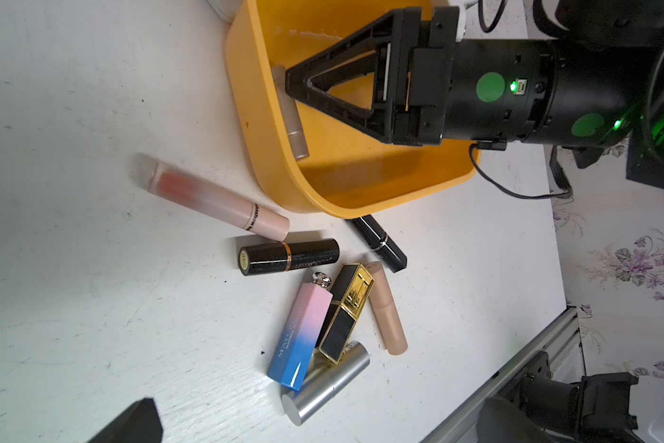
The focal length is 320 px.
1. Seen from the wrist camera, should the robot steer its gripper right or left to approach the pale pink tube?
left
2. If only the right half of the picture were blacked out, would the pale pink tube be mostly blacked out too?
no
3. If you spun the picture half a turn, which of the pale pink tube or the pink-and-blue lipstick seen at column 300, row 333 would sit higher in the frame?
the pink-and-blue lipstick
